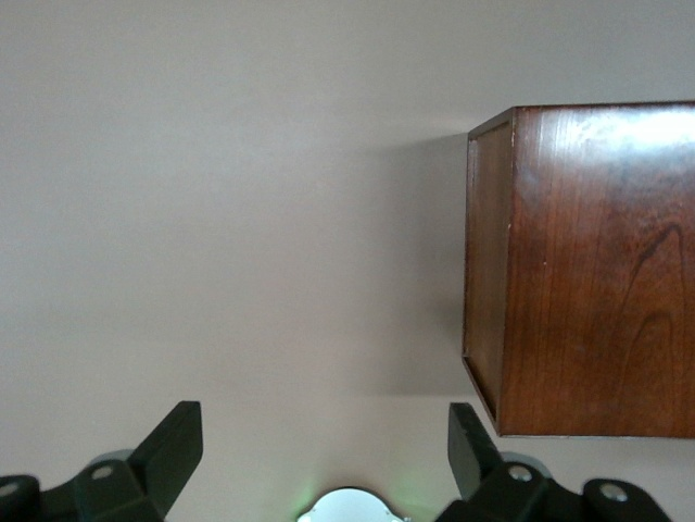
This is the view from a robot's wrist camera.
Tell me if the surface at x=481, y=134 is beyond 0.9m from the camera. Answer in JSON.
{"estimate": false}
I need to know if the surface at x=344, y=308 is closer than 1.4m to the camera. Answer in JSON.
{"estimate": true}
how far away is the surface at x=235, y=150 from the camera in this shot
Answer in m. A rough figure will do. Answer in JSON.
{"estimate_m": 0.63}
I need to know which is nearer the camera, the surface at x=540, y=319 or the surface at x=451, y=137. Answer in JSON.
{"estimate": "surface at x=540, y=319"}
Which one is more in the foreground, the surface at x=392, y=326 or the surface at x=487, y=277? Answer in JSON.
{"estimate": "surface at x=487, y=277"}
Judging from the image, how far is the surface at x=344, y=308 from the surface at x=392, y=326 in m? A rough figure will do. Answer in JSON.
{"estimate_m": 0.08}
